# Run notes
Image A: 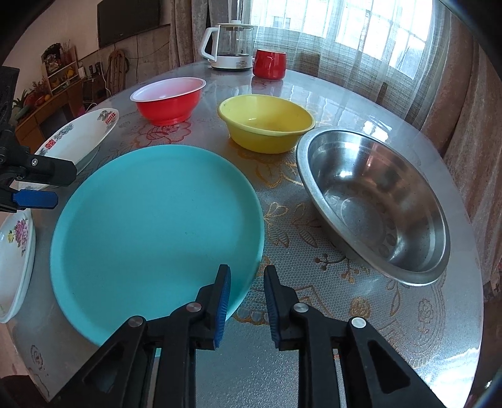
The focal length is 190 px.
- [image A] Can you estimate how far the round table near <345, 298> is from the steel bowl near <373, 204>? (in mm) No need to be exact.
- 119 mm
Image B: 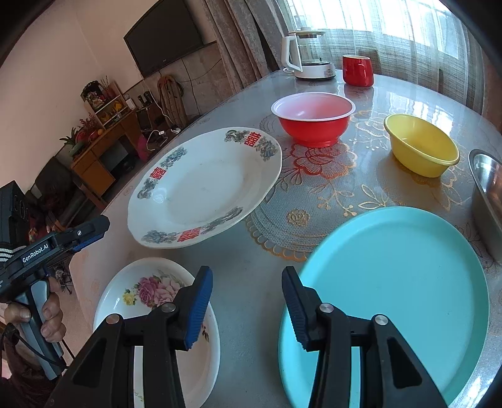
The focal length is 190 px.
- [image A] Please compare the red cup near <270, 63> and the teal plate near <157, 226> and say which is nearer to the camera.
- the teal plate
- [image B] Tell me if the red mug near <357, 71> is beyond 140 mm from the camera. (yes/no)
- yes
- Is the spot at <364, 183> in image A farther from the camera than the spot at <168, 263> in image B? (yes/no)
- yes
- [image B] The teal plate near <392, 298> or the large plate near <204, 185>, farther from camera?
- the large plate
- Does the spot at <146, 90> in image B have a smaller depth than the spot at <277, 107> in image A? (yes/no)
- no
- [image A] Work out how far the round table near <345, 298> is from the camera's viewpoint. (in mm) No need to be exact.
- 130 mm
